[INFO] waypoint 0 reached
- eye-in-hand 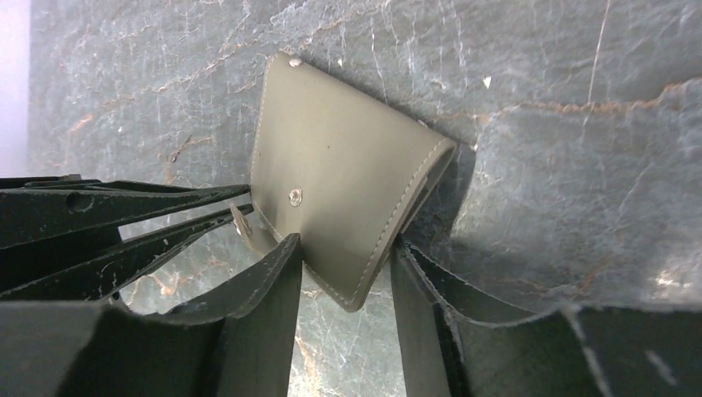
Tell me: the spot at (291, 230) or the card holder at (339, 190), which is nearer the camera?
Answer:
the card holder at (339, 190)
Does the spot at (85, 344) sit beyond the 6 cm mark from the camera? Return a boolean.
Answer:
false
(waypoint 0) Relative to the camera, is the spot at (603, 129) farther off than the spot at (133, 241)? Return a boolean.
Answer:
false
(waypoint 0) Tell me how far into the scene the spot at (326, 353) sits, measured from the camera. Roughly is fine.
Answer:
18 cm
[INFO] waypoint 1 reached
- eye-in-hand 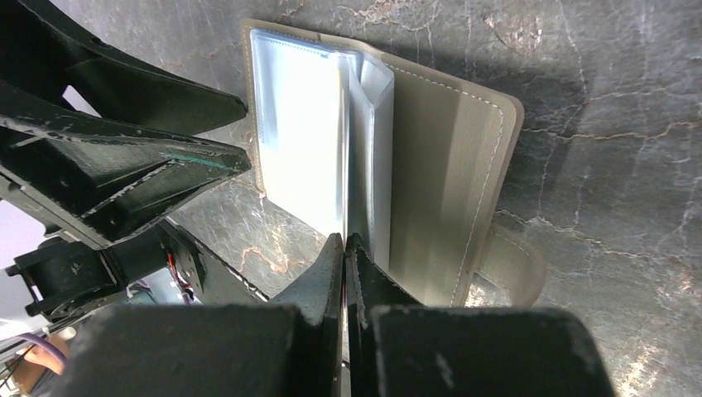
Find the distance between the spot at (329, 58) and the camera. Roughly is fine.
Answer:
15 cm
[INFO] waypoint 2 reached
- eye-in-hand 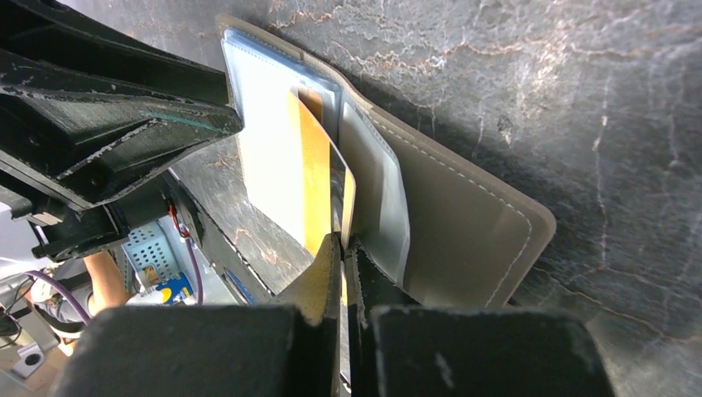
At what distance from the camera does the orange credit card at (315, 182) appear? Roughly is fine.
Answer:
15 cm
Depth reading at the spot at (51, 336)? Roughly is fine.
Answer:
76 cm
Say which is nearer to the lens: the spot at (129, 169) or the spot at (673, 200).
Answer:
the spot at (673, 200)
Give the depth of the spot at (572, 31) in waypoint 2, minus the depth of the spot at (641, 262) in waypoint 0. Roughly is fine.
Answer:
-4 cm
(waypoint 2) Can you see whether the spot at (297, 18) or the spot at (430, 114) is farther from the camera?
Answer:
the spot at (297, 18)
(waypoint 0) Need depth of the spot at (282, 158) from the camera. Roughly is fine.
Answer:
17 cm
